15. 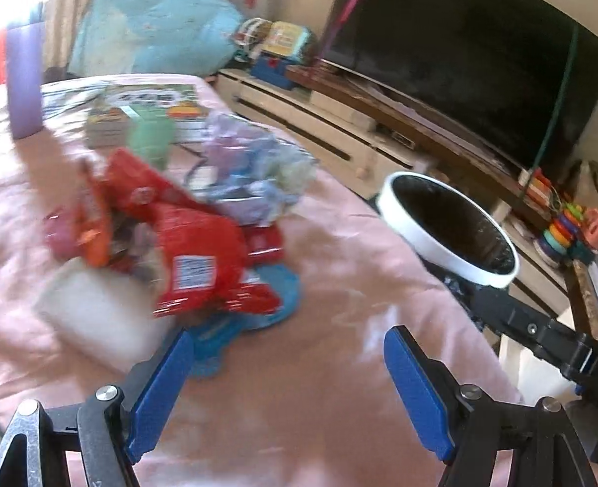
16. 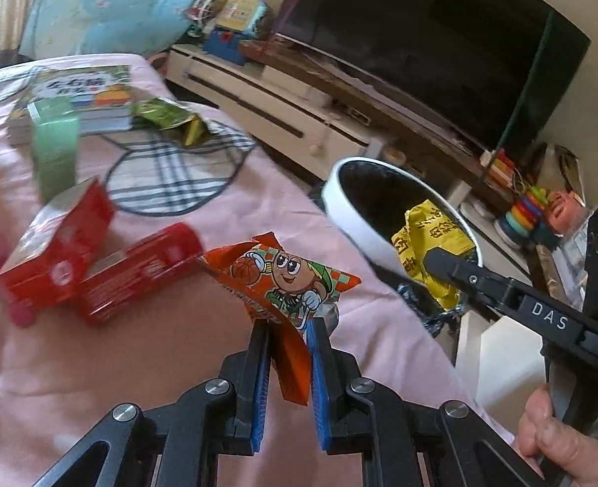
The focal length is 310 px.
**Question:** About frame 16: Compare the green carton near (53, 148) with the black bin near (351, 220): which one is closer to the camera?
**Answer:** the green carton

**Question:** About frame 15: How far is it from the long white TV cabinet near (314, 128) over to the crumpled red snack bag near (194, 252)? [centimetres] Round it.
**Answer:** 116 cm

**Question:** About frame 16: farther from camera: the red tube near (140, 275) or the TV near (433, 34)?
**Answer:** the TV

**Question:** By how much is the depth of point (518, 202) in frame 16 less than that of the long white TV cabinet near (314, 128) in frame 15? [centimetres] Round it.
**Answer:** 33 cm

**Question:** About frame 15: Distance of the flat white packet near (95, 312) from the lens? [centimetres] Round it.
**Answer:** 14 cm

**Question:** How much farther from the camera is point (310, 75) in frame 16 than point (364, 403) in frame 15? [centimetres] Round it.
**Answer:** 83 cm

